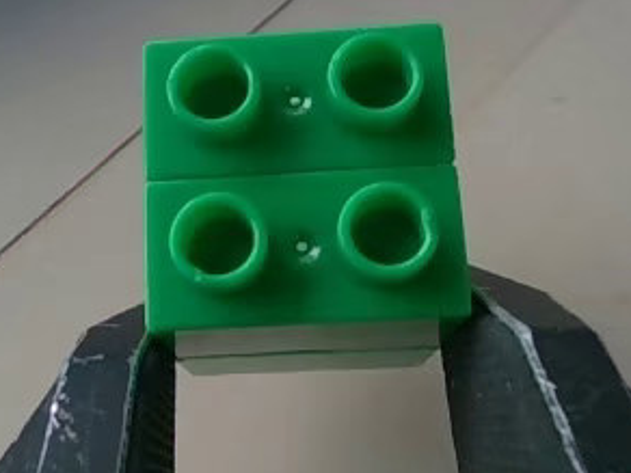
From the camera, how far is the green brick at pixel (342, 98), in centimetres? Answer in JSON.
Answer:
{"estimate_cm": 8.8}
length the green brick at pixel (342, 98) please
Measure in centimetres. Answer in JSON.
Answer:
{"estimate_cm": 3.2}
